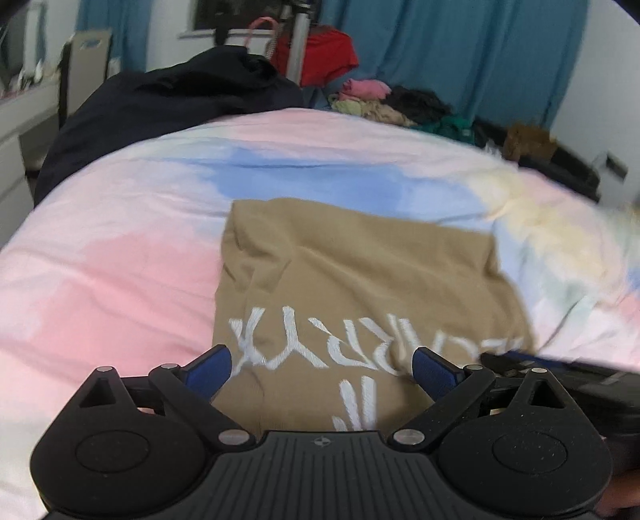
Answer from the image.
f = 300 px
Q: does the camera sit more than 0.59 m from pixel [197, 122]
Answer yes or no.
A: no
Q: Pick the nearer of pixel [400, 115] and pixel [454, 297].
A: Pixel [454, 297] is closer to the camera.
Q: Work out how far pixel [400, 115] is from pixel [406, 91].
A: About 0.211 m apart.
Q: Am I right that pixel [458, 285] is closer to the camera than pixel [516, 113], or not? Answer yes or no.
A: yes
Q: Depth reading at pixel [481, 263]?
A: The depth is 0.238 m.
